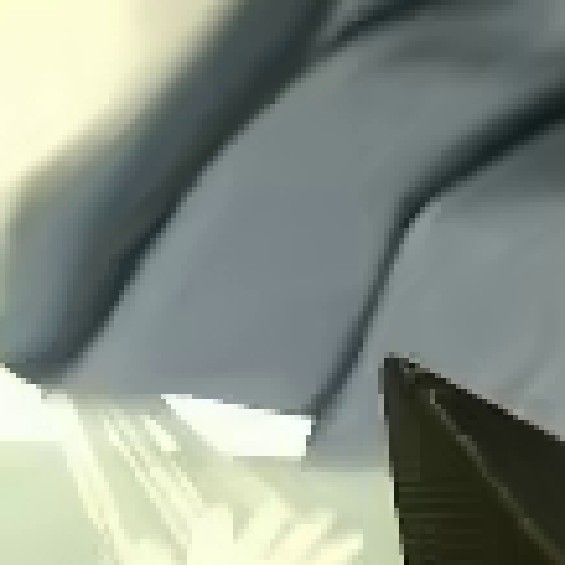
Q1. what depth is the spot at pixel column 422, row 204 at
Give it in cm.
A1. About 31.4 centimetres.

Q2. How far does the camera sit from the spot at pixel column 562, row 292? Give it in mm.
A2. Roughly 372 millimetres from the viewpoint.

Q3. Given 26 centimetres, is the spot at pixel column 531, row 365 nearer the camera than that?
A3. no

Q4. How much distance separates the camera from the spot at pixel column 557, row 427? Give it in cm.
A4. Depth: 41.4 centimetres.

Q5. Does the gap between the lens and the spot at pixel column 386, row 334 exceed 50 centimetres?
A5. no

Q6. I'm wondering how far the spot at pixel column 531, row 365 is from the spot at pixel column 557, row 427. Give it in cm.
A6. Around 3.7 centimetres, point to point.

